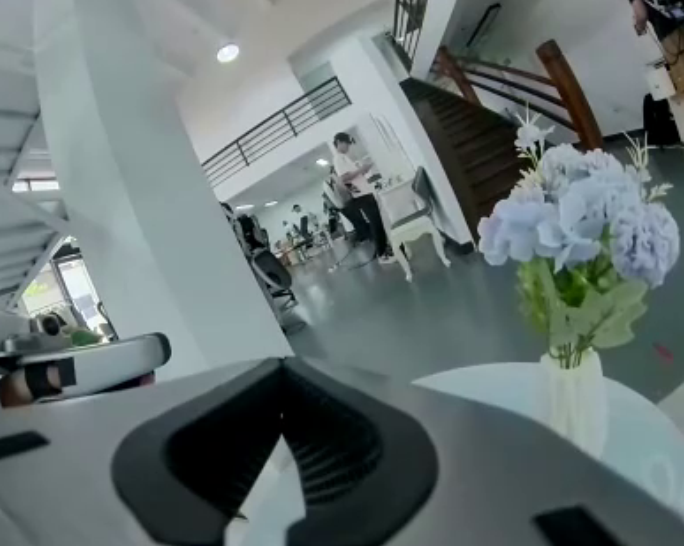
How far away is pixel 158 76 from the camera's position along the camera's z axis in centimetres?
44.1

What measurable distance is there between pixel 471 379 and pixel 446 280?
5.069ft

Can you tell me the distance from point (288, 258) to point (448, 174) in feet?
13.706

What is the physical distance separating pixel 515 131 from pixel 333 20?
4678 millimetres

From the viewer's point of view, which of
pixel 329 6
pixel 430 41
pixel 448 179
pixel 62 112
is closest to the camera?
pixel 62 112

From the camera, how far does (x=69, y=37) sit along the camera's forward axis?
8.92 inches

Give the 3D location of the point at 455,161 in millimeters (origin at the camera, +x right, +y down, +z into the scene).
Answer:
(899, -819, 1934)

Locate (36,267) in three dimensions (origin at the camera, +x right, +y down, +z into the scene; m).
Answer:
(-1.136, 0.041, 0.618)

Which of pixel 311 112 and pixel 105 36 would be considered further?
pixel 311 112

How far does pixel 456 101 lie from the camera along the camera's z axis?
135.56 inches

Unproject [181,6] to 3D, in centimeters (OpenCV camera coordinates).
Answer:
(-269.3, -478.5, 276.0)

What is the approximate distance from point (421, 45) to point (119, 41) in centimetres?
478.9

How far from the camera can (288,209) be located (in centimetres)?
613.9

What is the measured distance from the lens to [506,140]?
8.450 ft

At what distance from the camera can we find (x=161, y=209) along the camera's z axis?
380 millimetres

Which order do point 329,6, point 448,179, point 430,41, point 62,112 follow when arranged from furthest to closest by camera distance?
point 329,6 → point 430,41 → point 448,179 → point 62,112

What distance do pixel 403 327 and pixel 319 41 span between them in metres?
6.232

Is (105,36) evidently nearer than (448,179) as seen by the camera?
Yes

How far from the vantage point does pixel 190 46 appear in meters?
3.806

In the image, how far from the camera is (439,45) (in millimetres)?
3002

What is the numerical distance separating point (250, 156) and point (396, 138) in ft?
13.118

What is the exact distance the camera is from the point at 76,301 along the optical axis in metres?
3.559

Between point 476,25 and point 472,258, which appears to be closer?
point 472,258
